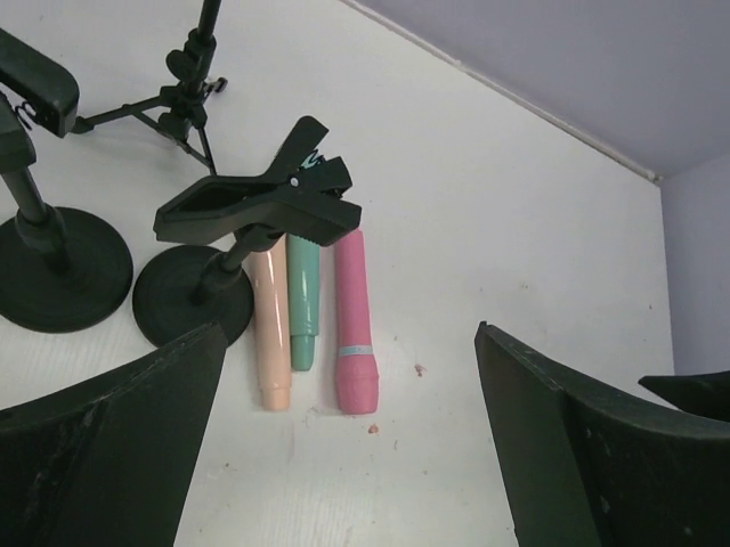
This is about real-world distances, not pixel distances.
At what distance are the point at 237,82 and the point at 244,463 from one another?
1.344 ft

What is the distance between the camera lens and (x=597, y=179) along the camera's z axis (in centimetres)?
81.7

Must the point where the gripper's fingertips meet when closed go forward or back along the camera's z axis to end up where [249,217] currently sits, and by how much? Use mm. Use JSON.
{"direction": "forward", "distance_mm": 25}

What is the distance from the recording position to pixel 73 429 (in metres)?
0.074

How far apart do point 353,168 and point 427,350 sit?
0.805ft

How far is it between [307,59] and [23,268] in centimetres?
39.1

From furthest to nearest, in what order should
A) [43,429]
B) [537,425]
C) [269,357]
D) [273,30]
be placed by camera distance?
[273,30] → [269,357] → [537,425] → [43,429]

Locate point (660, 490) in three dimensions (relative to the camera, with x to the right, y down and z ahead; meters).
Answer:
(0.038, 0.028, 0.057)

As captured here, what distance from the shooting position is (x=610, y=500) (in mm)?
68

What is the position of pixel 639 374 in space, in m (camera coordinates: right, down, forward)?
(0.466, 0.164, 0.759)

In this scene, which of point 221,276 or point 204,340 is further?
point 221,276

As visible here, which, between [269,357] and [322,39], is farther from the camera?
[322,39]

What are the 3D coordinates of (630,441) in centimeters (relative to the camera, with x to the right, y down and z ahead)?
(3.7, 2.3, 6.3)

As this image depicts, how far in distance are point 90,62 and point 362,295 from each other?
0.357 meters

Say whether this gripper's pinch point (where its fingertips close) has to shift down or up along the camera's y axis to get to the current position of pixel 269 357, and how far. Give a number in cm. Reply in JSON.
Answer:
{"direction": "down", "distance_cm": 5.7}

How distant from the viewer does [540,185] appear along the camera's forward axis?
2.404ft

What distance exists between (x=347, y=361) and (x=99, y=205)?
28.0 centimetres

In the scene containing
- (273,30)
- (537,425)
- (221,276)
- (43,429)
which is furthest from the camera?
(273,30)

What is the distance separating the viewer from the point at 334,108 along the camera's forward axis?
1.846 ft

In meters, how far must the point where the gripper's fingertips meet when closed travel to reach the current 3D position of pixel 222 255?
0.182

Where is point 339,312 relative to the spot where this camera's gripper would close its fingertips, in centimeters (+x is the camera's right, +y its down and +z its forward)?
(-2.5, 1.8, 34.0)

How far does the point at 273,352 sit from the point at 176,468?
325 mm

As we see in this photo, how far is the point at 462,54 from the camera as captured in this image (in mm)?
692

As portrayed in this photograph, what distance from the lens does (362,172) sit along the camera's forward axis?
563 millimetres

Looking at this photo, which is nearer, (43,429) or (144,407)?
(43,429)

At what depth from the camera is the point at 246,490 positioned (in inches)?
16.64

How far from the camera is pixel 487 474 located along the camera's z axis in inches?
22.11
